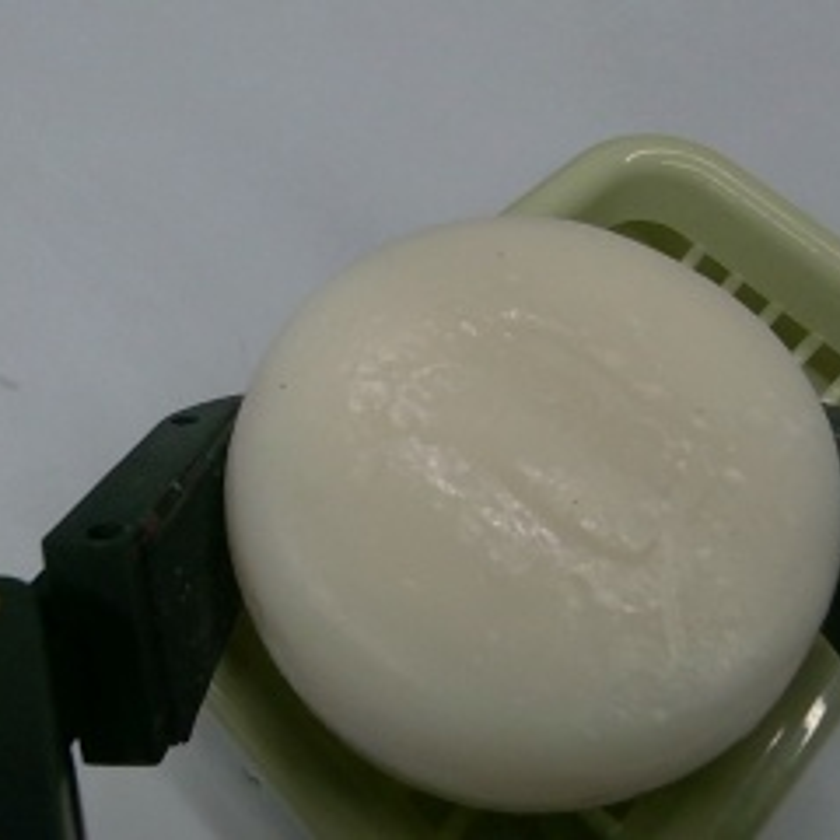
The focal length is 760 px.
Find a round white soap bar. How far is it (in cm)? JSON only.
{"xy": [537, 484], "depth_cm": 7.0}
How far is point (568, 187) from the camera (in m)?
0.13
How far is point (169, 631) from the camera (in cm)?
7.1
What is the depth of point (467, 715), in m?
0.06
